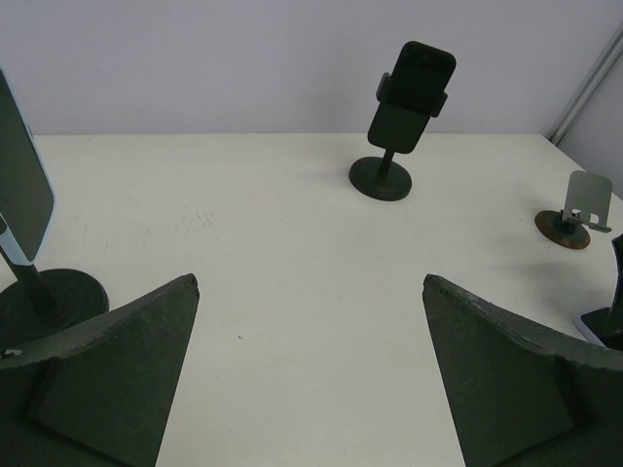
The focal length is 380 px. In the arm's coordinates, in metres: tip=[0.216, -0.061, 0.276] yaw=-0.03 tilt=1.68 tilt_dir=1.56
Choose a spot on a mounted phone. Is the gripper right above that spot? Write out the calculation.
Mounted phone: pixel (21, 194)
Going straight down, the gripper lands: below the picture
Error right in the picture ≈ -0.208 m
Error up in the picture ≈ 0.133 m
Picture right, in the arm's axes = (cos(yaw), sin(yaw)) = (cos(-0.03), sin(-0.03)) = (1.000, -0.030)
Picture up, in the arm's axes = (-sin(yaw), cos(yaw)) = (0.030, 1.000)
Move = error right · picture right + error up · picture up = -0.208 · (1.000, -0.030) + 0.133 · (0.030, 1.000) = (-0.204, 0.139) m
New position = tip + move = (0.216, -0.061) + (-0.204, 0.139) = (0.012, 0.078) m
Distance to move = √((-0.204)² + 0.139²) = 0.247 m
Lined up (within 0.02 m)? 0.247 ≥ 0.02, so no
